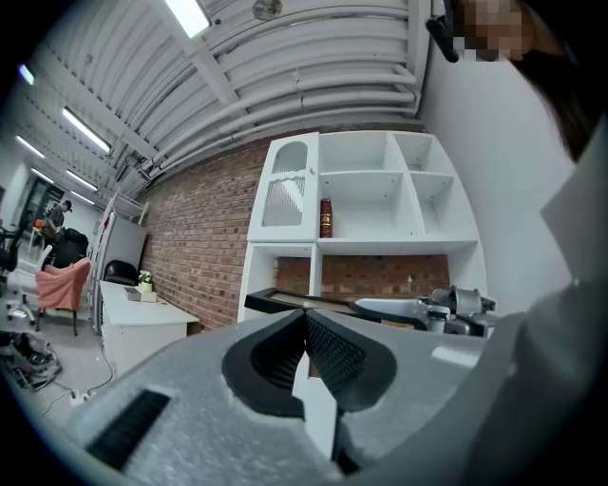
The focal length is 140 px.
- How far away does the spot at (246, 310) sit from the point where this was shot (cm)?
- around 52.3 cm
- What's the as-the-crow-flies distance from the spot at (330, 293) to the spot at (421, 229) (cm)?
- around 53.2 cm
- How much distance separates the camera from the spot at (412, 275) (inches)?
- around 26.0 in
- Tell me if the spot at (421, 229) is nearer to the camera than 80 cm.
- yep
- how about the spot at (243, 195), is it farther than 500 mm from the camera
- yep
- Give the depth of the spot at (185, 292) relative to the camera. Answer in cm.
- around 98.8 cm
